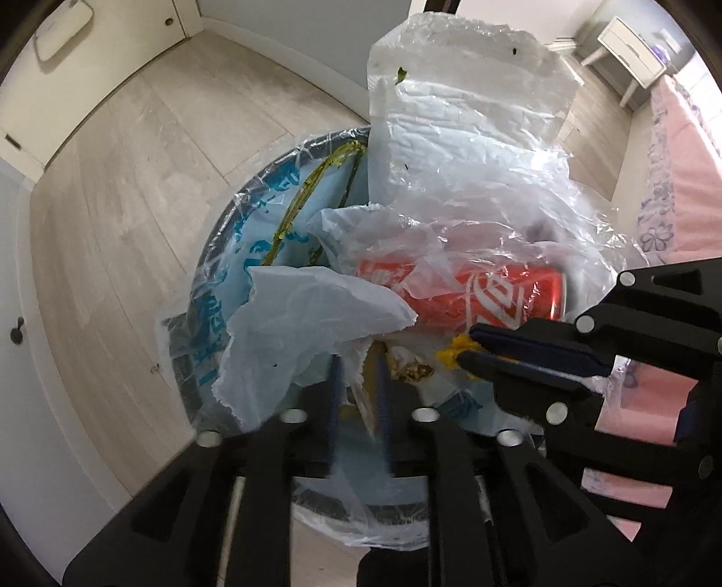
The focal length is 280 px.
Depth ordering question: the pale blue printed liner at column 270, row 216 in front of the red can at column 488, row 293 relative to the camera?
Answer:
no
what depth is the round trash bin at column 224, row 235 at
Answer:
14.5cm
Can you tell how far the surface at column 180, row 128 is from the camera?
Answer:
49.6cm
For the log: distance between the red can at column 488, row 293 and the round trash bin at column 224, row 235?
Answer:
14.7cm
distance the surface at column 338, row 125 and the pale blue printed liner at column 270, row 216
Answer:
47.5cm
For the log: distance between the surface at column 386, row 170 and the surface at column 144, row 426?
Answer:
59.7cm
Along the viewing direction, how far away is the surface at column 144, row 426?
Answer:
38.1cm
